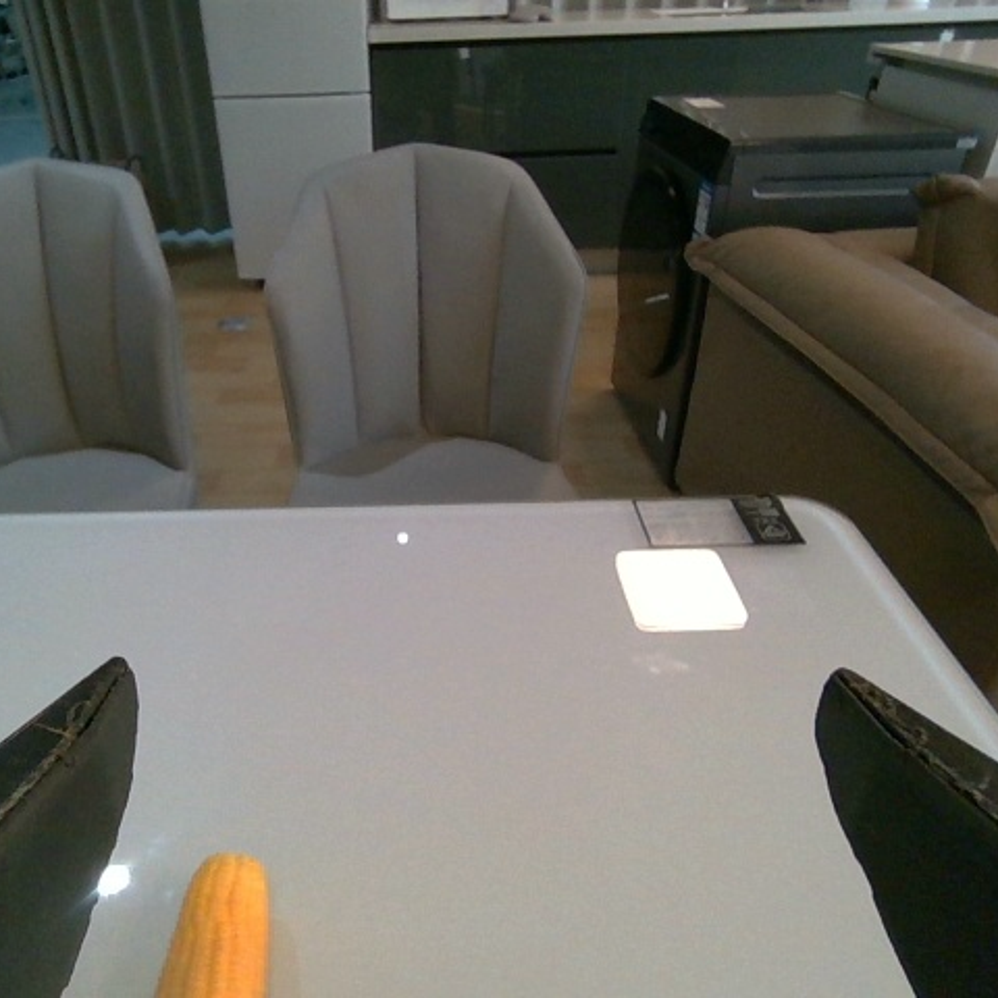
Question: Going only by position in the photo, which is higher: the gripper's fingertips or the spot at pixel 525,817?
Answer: the gripper's fingertips

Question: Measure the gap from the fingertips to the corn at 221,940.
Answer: 0.333m

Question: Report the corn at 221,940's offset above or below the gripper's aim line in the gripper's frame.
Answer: down 0.284m

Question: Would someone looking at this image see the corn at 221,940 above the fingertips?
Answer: no

